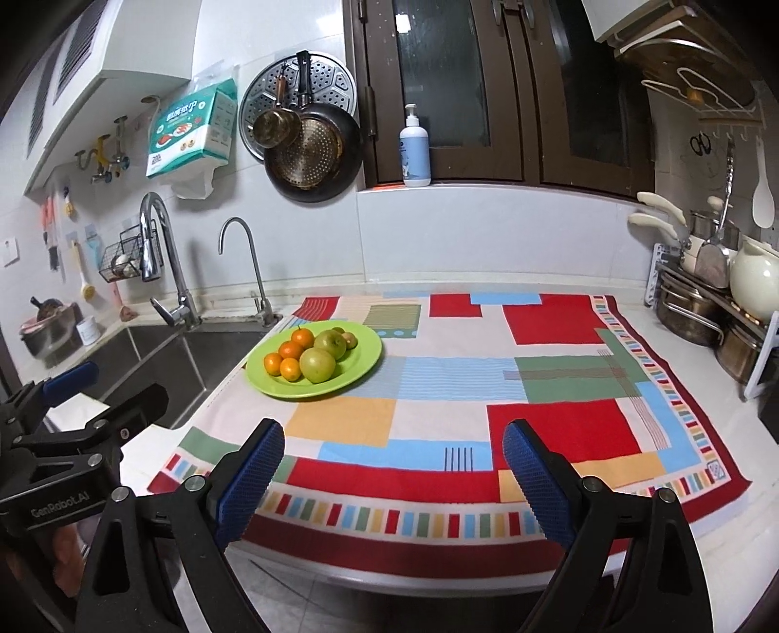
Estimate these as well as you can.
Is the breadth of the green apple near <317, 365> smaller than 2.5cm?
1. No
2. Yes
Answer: 1
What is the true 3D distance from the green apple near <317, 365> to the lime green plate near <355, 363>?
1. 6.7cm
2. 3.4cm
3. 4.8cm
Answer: 1
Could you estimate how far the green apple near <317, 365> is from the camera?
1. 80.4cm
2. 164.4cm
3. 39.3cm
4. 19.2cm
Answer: 3
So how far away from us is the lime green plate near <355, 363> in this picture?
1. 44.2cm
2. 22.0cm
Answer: 1
